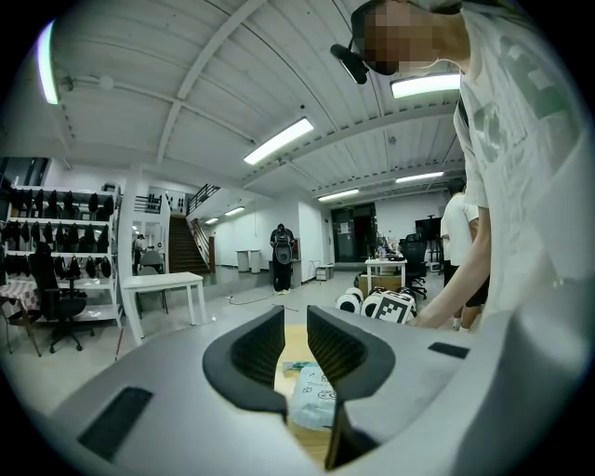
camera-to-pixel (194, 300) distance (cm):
245
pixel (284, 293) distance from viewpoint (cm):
312
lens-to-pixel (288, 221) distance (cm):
409
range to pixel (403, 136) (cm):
189
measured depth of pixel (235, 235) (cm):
533
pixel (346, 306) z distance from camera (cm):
162
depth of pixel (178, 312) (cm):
186
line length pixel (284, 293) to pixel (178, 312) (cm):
221
